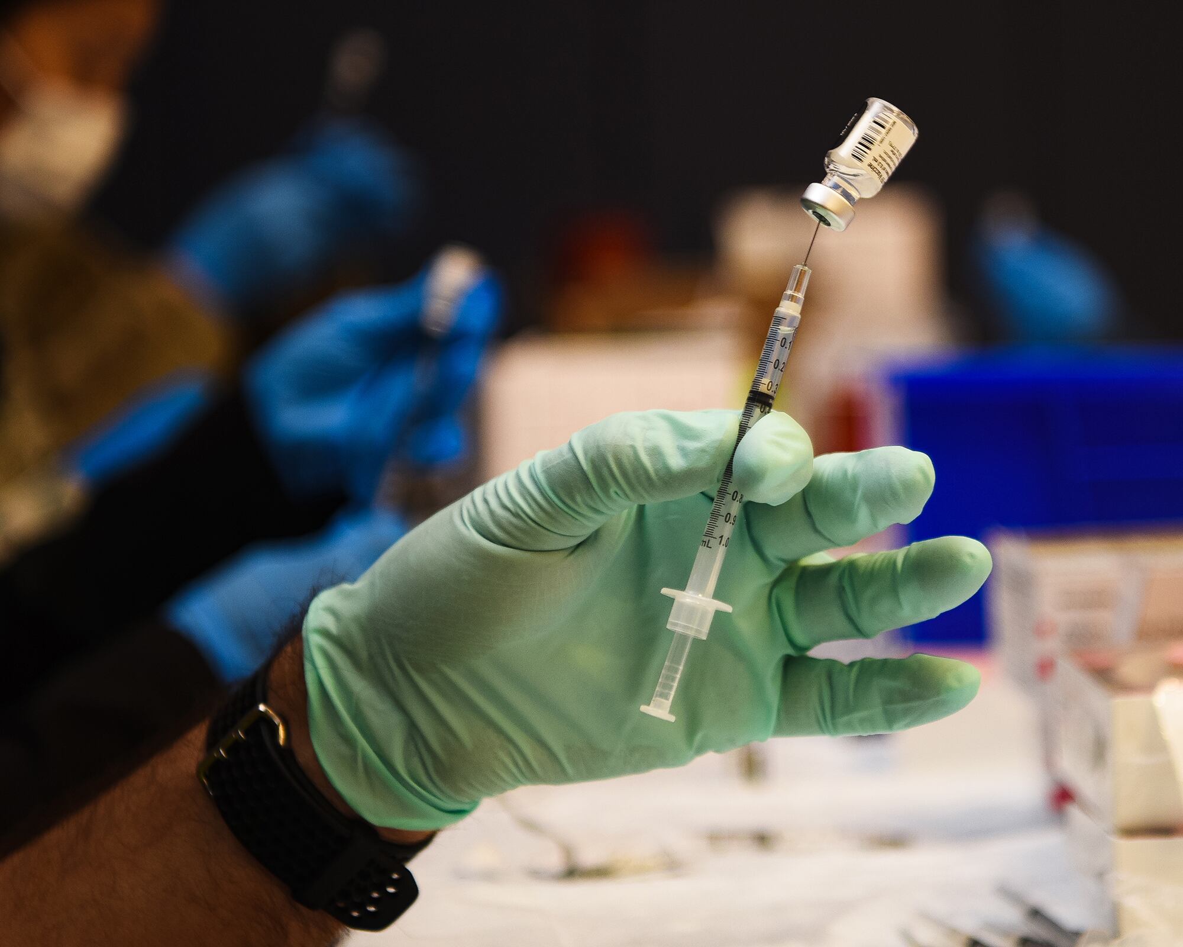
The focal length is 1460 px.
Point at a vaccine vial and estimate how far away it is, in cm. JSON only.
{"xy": [860, 162], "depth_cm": 36.6}
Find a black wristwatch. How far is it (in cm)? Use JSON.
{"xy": [299, 819], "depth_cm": 37.9}
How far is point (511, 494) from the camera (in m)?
0.36
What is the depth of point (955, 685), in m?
0.36
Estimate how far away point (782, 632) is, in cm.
37.8
